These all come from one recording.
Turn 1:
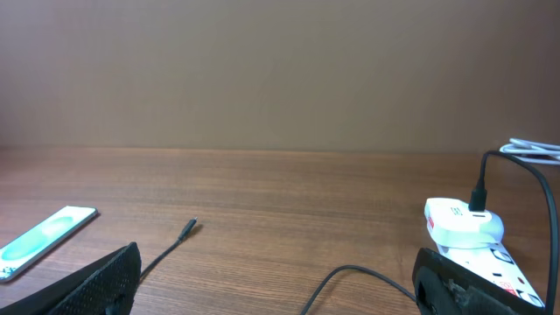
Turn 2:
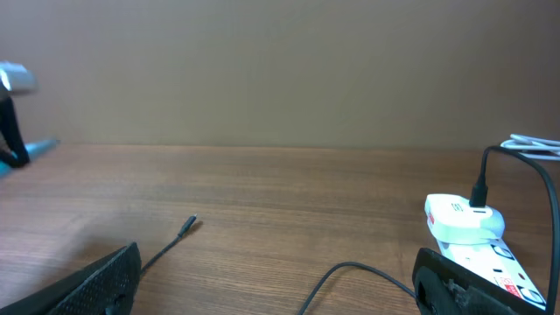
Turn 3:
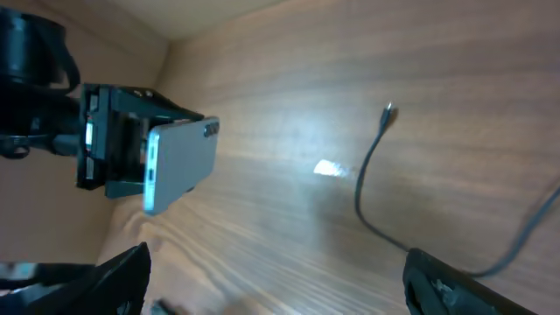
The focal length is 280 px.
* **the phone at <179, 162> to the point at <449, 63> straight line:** 37.9 centimeters
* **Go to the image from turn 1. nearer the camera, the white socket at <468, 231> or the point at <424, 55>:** the white socket at <468, 231>
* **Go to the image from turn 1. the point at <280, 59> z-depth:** 56.4 centimeters
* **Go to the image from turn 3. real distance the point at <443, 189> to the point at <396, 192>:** 5.6 centimeters
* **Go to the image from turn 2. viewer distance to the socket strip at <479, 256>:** 29.0 centimeters
